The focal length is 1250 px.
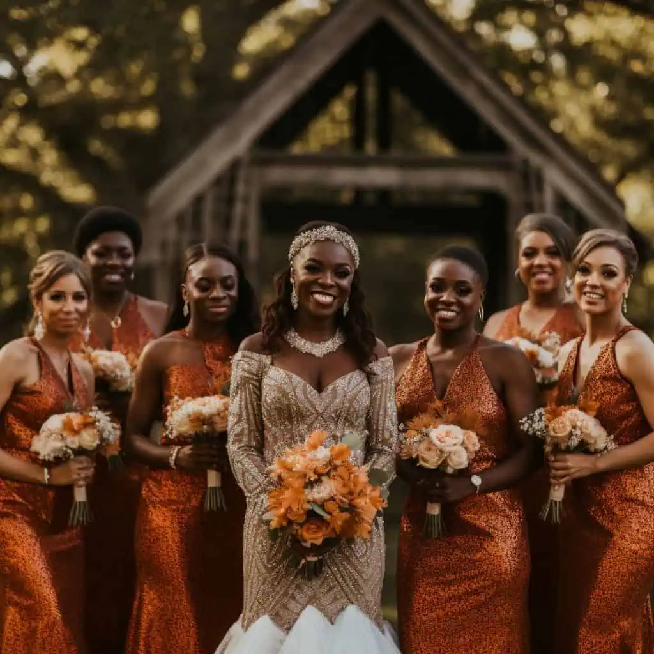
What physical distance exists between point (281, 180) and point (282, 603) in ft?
23.8

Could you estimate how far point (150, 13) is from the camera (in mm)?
15859

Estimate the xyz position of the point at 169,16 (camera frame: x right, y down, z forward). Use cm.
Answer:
(-205, -405, 1634)

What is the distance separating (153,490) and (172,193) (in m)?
5.26

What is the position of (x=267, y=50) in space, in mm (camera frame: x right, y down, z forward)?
(-1233, -5765, 26172)

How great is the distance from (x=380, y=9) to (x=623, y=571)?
23.5ft

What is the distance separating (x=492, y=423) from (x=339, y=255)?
1322mm

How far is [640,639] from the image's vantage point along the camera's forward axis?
659cm

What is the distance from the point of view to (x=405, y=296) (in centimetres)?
3456

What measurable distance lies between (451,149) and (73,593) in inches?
913

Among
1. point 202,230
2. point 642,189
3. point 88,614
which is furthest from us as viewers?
point 642,189

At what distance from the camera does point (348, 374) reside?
19.4ft

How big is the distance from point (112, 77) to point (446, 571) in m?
12.8

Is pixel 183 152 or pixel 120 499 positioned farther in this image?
pixel 183 152

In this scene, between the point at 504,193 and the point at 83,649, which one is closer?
the point at 83,649

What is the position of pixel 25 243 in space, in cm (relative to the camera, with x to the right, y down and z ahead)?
(-402, -111, 1670)

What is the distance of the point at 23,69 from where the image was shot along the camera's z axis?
1616 cm

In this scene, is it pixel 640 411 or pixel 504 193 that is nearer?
pixel 640 411

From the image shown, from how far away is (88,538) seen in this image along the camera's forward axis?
7.89 metres

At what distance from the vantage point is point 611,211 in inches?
478

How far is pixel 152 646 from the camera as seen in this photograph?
23.1 feet

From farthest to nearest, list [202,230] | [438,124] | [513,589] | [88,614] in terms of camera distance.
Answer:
[438,124] > [202,230] > [88,614] > [513,589]

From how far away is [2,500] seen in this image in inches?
275
